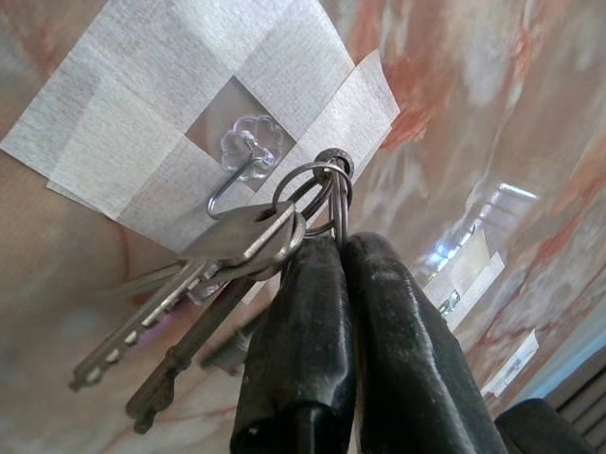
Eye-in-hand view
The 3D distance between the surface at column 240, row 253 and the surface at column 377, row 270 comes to 37 millimetres.
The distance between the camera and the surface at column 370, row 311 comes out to 67 millimetres.
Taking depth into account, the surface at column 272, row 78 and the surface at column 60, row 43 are 55 millimetres apart.
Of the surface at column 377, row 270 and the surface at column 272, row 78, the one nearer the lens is the surface at column 377, row 270.
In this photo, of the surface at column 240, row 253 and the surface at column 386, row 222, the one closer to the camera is the surface at column 240, row 253.
